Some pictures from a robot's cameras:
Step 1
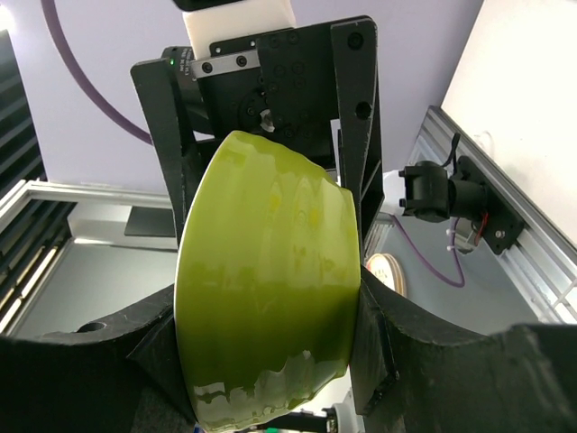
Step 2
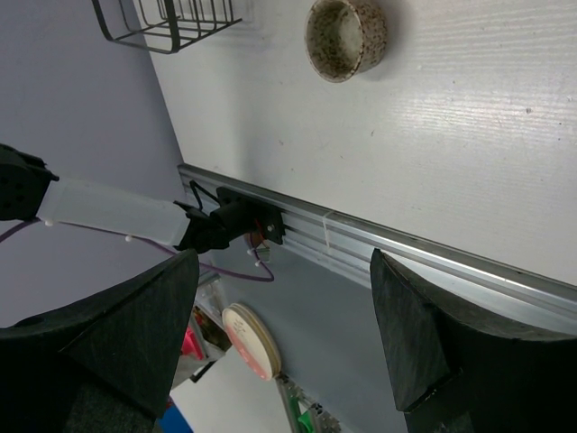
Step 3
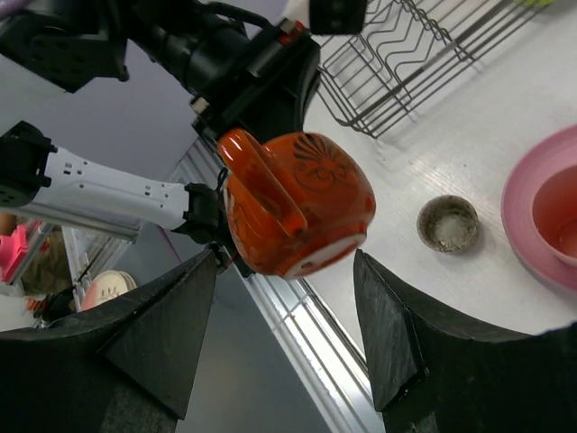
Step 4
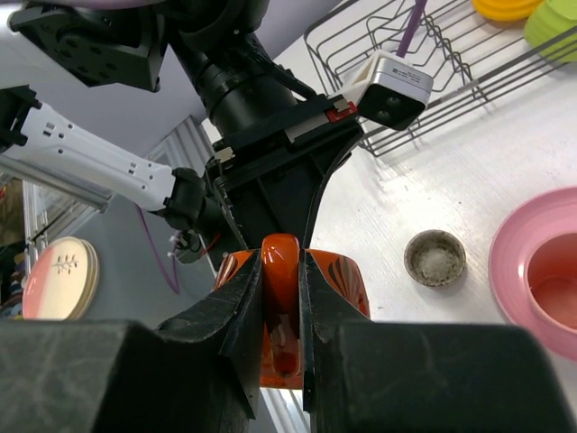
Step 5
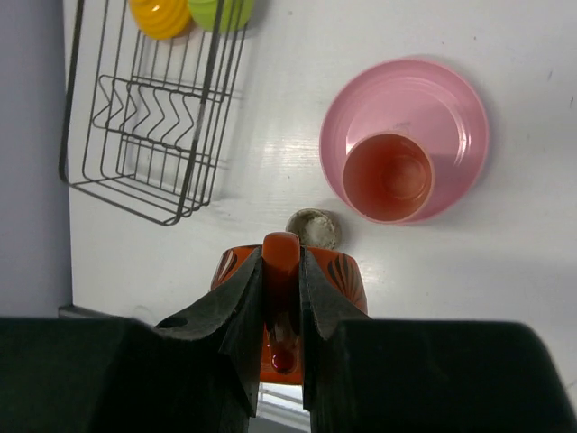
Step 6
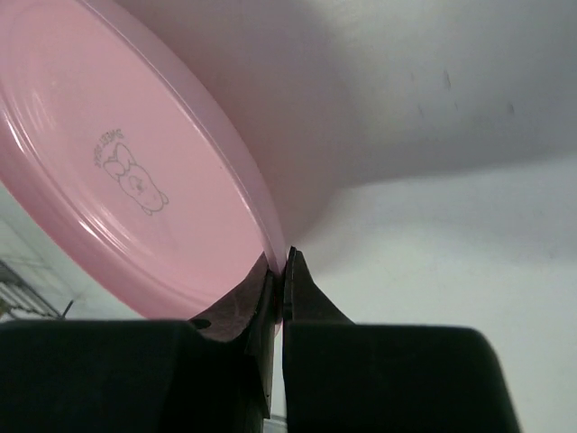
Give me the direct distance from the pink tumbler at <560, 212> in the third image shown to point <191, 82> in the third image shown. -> Best guess: 37.9 cm.
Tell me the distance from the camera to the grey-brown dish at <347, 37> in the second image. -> About 34.0 cm from the camera.
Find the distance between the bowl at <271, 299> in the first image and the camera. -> I'd say 9.6 cm.
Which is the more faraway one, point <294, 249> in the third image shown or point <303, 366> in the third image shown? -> Point <303, 366> in the third image shown is the farther one.
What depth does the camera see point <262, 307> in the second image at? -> Around 81.5 cm.
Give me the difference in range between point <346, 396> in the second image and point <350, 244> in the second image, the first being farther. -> Approximately 20.2 cm.
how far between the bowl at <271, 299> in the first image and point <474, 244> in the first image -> Roughly 58.2 cm.
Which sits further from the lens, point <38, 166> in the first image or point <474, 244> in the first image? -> Point <38, 166> in the first image is deeper.
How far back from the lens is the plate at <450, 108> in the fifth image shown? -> Close to 41.9 cm.
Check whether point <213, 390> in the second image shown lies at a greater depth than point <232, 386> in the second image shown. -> yes
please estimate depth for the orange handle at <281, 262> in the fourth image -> Somewhere near 12.7 cm.
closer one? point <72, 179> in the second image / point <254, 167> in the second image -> Point <72, 179> in the second image is the nearer one.
